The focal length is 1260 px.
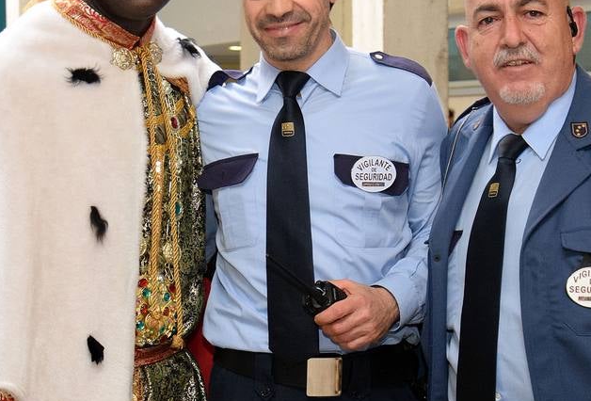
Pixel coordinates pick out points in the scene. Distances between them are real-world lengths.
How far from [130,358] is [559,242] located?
1012 mm

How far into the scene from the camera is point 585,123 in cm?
275

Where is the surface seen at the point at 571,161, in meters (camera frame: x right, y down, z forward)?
(0.58, -0.08, 2.72)

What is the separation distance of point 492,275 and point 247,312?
600 millimetres

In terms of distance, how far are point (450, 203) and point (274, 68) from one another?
57 centimetres

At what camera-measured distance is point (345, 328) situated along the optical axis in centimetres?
284

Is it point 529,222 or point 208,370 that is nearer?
point 529,222

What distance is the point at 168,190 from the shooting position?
3.08m

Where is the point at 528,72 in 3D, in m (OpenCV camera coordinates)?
(0.51, -0.28, 2.81)

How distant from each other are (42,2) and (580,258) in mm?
1471

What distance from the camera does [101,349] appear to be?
2919 mm

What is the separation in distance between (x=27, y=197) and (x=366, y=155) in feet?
2.67

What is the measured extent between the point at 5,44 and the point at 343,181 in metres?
0.88

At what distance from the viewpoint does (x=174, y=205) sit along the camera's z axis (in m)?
3.10

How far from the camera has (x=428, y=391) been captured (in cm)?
298

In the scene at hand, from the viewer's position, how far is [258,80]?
319cm

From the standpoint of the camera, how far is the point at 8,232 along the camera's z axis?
2.86m

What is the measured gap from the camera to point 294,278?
2.97 meters

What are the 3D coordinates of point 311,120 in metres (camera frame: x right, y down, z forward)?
(0.04, -0.20, 3.10)
